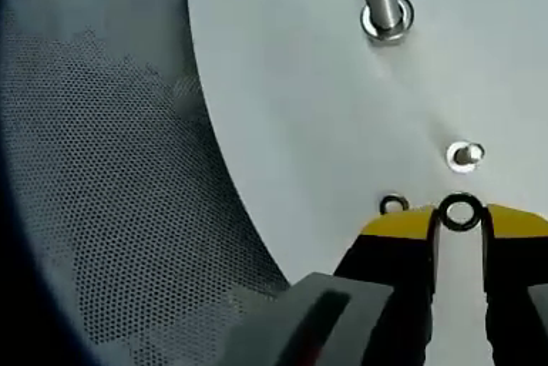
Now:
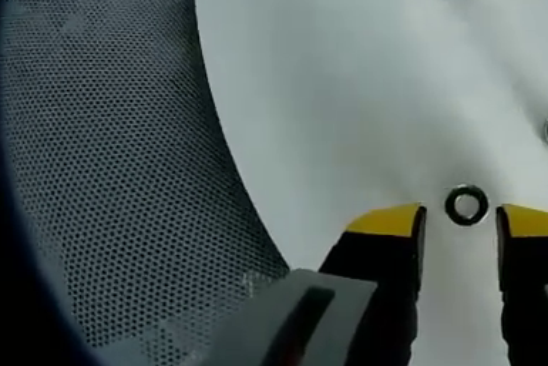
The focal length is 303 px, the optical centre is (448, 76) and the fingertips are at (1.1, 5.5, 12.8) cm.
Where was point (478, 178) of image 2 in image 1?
[410, 191]
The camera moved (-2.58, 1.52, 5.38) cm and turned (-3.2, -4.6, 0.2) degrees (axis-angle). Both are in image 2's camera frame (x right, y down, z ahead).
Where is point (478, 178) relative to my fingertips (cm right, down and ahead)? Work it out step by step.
Same point in image 1: (410, 191)
Lens distortion: too large to triangulate
Depth by eye ≈ 13.2 cm
Right of the camera ≈ 1.4 cm
Down from the camera ≈ 4.7 cm
Offset = (right, down, depth) - fingertips = (1.4, 4.7, 13.2) - (1.1, 5.5, 12.8) = (0.3, -0.8, 0.4) cm
Between the fingers? yes
